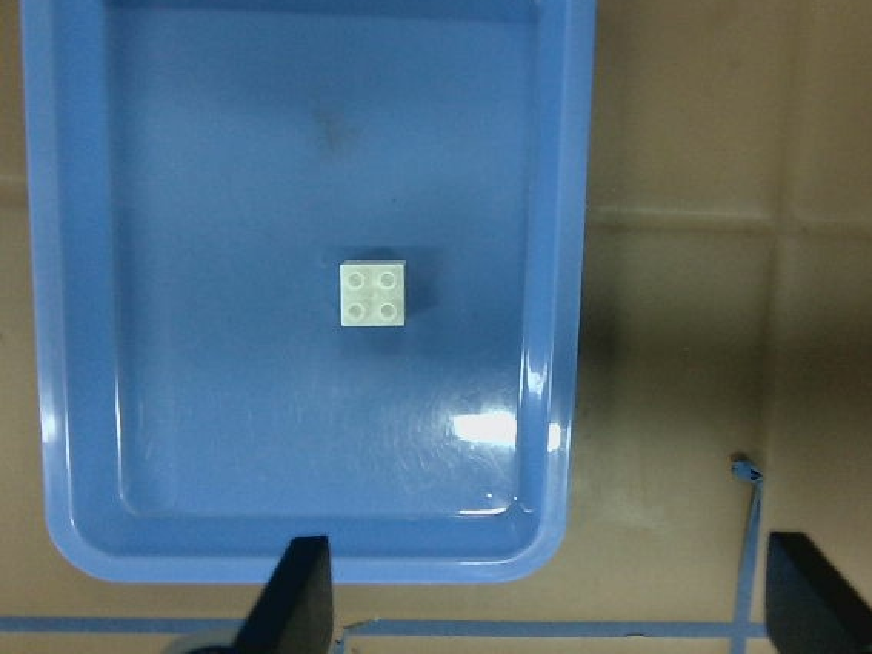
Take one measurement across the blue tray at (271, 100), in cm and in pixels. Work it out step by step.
Physical span ≈ 24.9 cm
Edges: (34, 248), (582, 248)
Span in the image = 582 - 34 = 548 px
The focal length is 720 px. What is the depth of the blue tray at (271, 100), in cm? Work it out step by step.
Distance = focal length × physical span / span in the image = 720 × 24.9 / 548 = 32.7 cm
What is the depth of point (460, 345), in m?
0.377
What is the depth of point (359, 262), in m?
0.359
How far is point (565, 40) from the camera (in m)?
0.330
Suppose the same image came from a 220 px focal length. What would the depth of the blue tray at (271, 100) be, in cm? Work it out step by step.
Distance = focal length × physical span / span in the image = 220 × 24.9 / 548 = 10.0 cm
